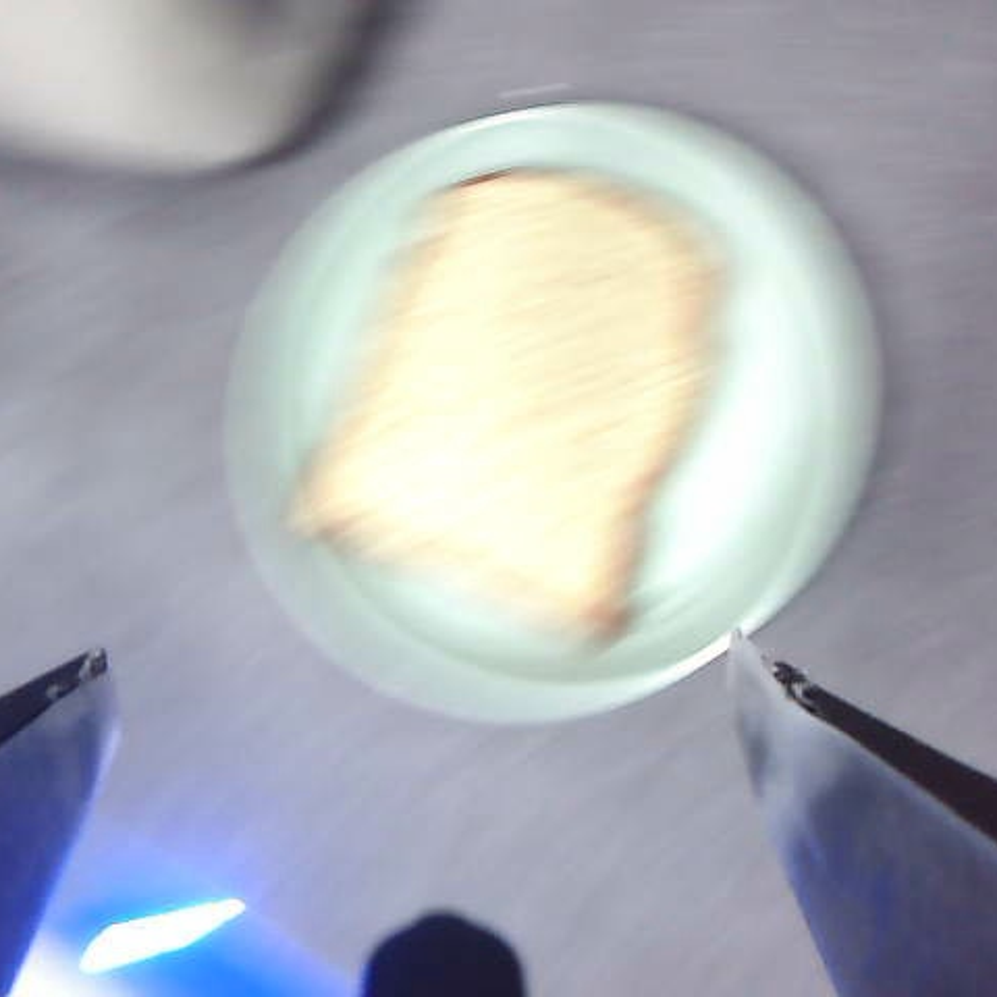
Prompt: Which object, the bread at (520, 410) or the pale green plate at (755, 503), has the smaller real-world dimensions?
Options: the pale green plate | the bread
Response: the bread

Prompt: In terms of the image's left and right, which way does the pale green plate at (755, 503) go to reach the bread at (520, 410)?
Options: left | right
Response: left

